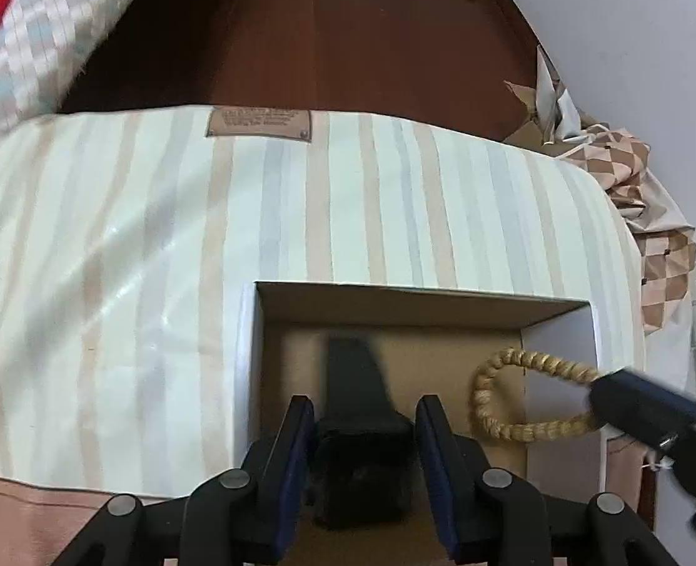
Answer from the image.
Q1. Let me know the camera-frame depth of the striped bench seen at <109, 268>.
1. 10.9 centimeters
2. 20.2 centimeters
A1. 2

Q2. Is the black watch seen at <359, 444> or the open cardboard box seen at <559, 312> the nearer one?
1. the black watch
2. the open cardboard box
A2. 1

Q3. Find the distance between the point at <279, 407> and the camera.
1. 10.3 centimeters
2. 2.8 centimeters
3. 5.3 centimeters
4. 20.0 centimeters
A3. 4

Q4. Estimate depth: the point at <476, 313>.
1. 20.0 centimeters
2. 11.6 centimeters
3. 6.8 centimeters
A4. 1

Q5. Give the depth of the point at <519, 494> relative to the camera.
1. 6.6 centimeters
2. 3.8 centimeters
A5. 1

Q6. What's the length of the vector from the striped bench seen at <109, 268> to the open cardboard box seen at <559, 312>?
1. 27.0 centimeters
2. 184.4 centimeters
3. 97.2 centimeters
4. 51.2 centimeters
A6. 1

